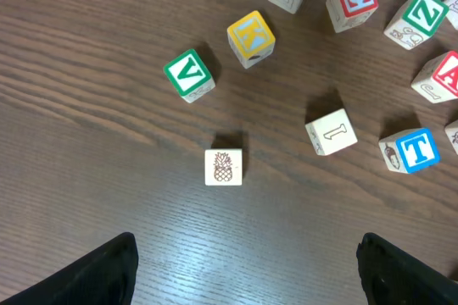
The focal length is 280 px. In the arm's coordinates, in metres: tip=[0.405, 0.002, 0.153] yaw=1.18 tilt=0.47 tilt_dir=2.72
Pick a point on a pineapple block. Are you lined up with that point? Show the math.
Pineapple block: pixel (223, 169)
Where the gripper would land: (241, 191)
Offset right in the picture ≈ -0.015 m
Offset up in the picture ≈ 0.022 m
Picture right, in the arm's axes = (cos(yaw), sin(yaw)) = (cos(1.18), sin(1.18)) = (0.381, 0.925)
Picture up, in the arm's axes = (-sin(yaw), cos(yaw)) = (-0.925, 0.381)
Move = offset right × picture right + offset up × picture up = -0.015 × (0.381, 0.925) + 0.022 × (-0.925, 0.381) = (-0.026, -0.005) m
Goal = tip + move = (0.405, 0.002) + (-0.026, -0.005) = (0.379, -0.003) m
Length of the move = √((-0.026)² + (-0.005)²) = 0.026 m
Lined up (within 0.02 m)? 0.026 ≥ 0.02, so no
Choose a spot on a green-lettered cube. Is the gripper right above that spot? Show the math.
Green-lettered cube: pixel (187, 73)
Where the gripper would land: (241, 191)
Offset right in the picture ≈ -0.044 m
Offset up in the picture ≈ 0.100 m
Picture right, in the arm's axes = (cos(yaw), sin(yaw)) = (cos(1.18), sin(1.18)) = (0.381, 0.925)
Picture up, in the arm's axes = (-sin(yaw), cos(yaw)) = (-0.925, 0.381)
Move = offset right × picture right + offset up × picture up = -0.044 × (0.381, 0.925) + 0.100 × (-0.925, 0.381) = (-0.109, -0.003) m
Goal = tip + move = (0.405, 0.002) + (-0.109, -0.003) = (0.296, -0.001) m
Length of the move = √((-0.109)² + (-0.003)²) = 0.109 m
Lined up (within 0.02 m)? 0.109 ≥ 0.02, so no
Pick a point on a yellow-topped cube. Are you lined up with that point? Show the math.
Yellow-topped cube: pixel (252, 39)
Where the gripper would land: (241, 191)
Offset right in the picture ≈ 0.008 m
Offset up in the picture ≈ 0.128 m
Picture right, in the arm's axes = (cos(yaw), sin(yaw)) = (cos(1.18), sin(1.18)) = (0.381, 0.925)
Picture up, in the arm's axes = (-sin(yaw), cos(yaw)) = (-0.925, 0.381)
Move = offset right × picture right + offset up × picture up = 0.008 × (0.381, 0.925) + 0.128 × (-0.925, 0.381) = (-0.115, 0.056) m
Goal = tip + move = (0.405, 0.002) + (-0.115, 0.056) = (0.290, 0.058) m
Length of the move = √((-0.115)² + 0.056²) = 0.128 m
Lined up (within 0.02 m)? 0.128 ≥ 0.02, so no
